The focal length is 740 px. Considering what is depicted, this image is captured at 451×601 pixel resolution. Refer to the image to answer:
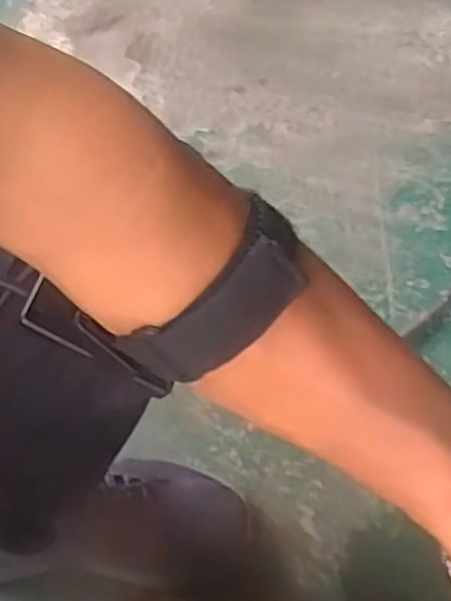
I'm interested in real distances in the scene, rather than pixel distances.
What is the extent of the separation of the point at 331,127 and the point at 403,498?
0.767 metres

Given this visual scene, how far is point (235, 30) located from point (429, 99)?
0.998 ft

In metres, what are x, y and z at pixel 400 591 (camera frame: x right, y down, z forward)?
(0.143, 0.236, 0.686)

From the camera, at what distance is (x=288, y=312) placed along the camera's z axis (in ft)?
0.841

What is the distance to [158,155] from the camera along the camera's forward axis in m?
0.227

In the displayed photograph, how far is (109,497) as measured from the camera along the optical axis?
64.0 centimetres

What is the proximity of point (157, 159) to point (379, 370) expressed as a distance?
0.352 ft

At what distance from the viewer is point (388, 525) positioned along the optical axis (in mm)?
712

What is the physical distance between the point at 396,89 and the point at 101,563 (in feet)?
2.401

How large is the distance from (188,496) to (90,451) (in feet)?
1.000

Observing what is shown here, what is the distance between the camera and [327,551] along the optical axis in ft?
2.320

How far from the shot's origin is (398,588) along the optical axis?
0.687 meters

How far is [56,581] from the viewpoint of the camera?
67.5 cm

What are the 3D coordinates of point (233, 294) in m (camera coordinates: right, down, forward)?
(0.002, -0.003, 0.245)

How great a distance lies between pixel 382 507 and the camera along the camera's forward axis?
28.47 inches

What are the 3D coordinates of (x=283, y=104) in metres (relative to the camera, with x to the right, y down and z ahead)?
(0.079, -0.272, 0.999)

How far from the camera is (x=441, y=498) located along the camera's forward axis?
26.5cm
